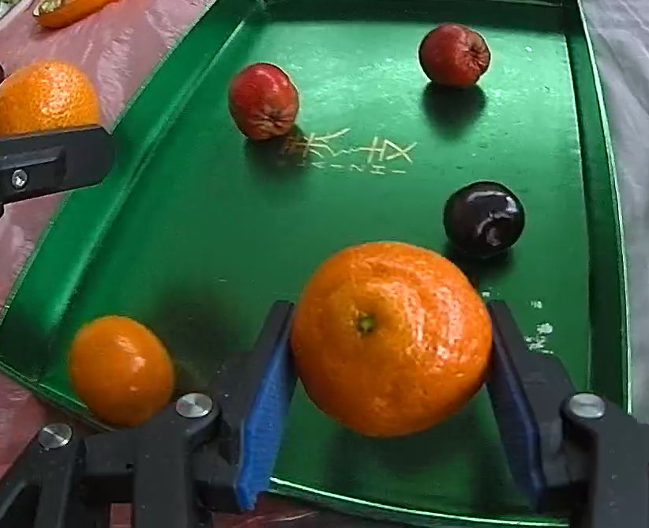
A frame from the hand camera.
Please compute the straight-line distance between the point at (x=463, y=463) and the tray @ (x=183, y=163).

Around 0.184 m, point to point.

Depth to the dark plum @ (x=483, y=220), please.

It's about 0.159 m away.

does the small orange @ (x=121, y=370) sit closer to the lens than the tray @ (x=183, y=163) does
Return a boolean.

true

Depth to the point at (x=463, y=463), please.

Approximately 0.138 m.

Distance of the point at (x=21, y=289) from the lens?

Somewhere near 0.175 m.

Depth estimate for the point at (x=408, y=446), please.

Approximately 0.145 m.

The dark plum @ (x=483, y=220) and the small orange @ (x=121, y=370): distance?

I'd say 0.130 m.

